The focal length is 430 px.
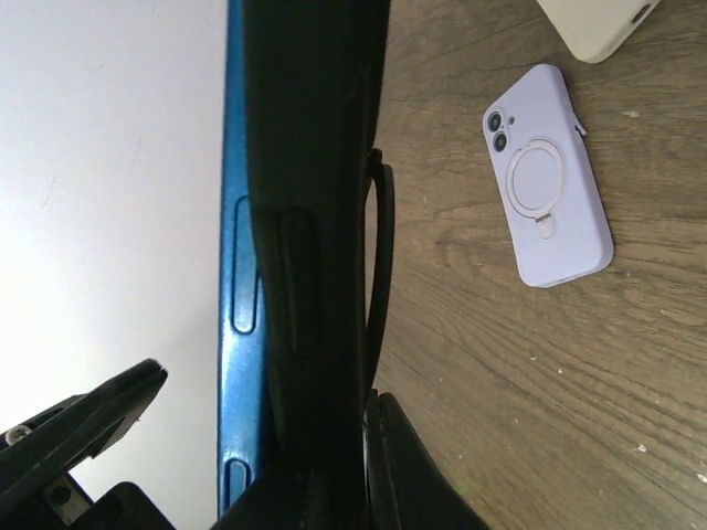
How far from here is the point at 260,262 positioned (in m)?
0.05

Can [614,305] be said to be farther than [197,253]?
No

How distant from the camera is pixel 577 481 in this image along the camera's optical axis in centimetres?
31.0

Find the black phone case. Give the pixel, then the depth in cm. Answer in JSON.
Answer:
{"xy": [315, 221], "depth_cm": 4.6}

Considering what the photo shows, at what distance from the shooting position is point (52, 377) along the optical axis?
1.944 feet

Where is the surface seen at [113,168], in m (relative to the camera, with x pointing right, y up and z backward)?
(-0.314, 0.128, -0.565)

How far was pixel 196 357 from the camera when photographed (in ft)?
2.18

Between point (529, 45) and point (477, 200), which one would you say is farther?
point (477, 200)

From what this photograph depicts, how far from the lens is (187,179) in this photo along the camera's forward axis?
1.976ft

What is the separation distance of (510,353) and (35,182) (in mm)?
587

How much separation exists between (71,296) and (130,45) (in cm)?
33.8

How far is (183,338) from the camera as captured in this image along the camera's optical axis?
650mm

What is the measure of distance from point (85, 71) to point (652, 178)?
0.61m

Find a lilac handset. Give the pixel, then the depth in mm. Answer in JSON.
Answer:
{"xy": [547, 178], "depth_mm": 302}

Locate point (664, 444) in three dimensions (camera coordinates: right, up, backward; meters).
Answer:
(0.184, -0.105, -0.250)

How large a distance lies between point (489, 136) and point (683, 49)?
0.459 ft

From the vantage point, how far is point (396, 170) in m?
0.54

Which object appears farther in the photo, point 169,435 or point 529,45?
point 169,435

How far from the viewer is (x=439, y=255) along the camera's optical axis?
45.8 cm
